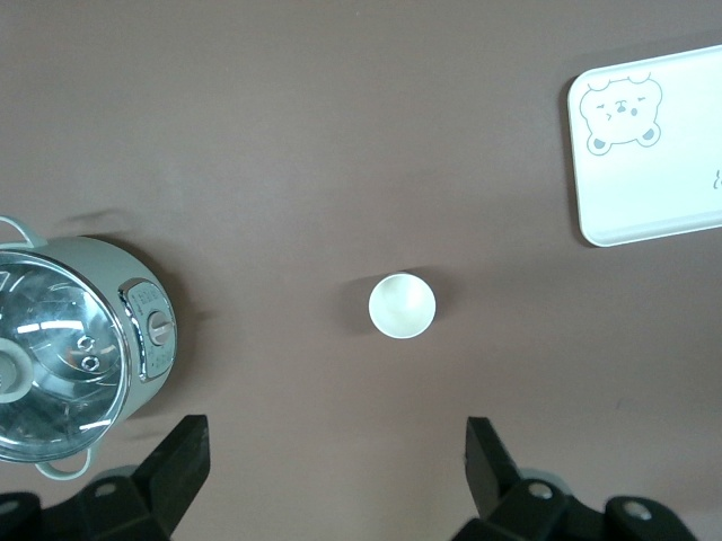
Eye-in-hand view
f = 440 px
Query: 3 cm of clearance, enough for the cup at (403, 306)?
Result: No
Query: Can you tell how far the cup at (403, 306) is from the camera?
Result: It's 20.5 in away.
